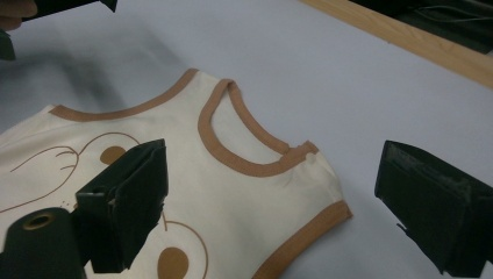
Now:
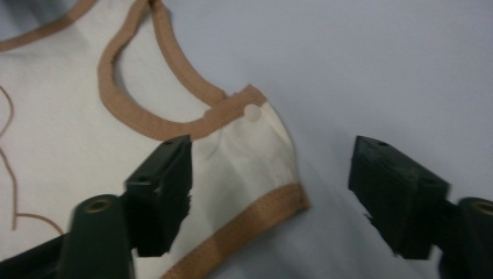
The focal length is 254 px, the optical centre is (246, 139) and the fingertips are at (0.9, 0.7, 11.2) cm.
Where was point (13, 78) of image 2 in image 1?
[142, 133]
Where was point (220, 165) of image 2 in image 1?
[294, 191]
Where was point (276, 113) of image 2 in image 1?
[325, 158]
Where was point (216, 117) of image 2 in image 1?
[289, 161]
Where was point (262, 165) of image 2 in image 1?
[323, 190]
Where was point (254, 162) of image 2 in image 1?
[317, 188]
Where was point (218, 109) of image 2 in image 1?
[288, 156]
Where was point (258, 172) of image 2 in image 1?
[321, 194]
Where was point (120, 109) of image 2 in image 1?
[221, 155]
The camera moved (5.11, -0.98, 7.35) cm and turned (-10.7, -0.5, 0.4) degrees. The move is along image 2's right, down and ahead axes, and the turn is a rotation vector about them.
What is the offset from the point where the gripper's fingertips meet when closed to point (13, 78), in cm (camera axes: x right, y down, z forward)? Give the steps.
Same point in image 1: (142, 133)
Lens distortion: small
With the camera's turn undone = (142, 133) rotated by (10.7, 0.5, -0.4) degrees = (142, 86)
Parallax in x = 142 - 13 = 129 px
Pixels from centre = 142 - 246 = -104 px
Depth = (focal length × move right - pixels from centre × move ahead) / parallax = (254 × 5.11 - (-104) × 7.35) / 129 = (1297.94 - (-764.4)) / 129 = 2062.34 / 129 = 16.0 cm
Right of the camera = (x - centre x) × depth / focal length = (13 - 246) × 16.0 / 254 = -14.7 cm
Down from the camera = (y - centre y) × depth / focal length = (78 - 139) × 16.0 / 254 = -3.8 cm
From the fingertips = (right, down, depth) - fingertips = (-14.7, -3.8, 16.0) - (0.9, 0.7, 11.2) = (-15.6, -4.5, 4.8) cm
Between the fingers? no
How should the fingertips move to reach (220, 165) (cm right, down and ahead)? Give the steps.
Same point in image 1: (294, 191)
Lens distortion: small
With the camera's turn undone = (294, 191) rotated by (10.7, 0.5, -0.4) degrees = (296, 143)
Parallax in x = 296 - 220 = 76 px
Pixels from centre = 296 - 246 = 50 px
Depth = (focal length × move right - pixels from centre × move ahead) / parallax = (254 × 5.11 - 50 × 7.35) / 76 = (1297.94 - 367.5) / 76 = 930.44 / 76 = 12.2 cm
Right of the camera = (x - centre x) × depth / focal length = (220 - 246) × 12.2 / 254 = -1.2 cm
Down from the camera = (y - centre y) × depth / focal length = (165 - 139) × 12.2 / 254 = 1.2 cm
From the fingertips = (right, down, depth) - fingertips = (-1.2, 1.2, 12.2) - (0.9, 0.7, 11.2) = (-2.1, 0.5, 1.0) cm
Between the fingers? maybe
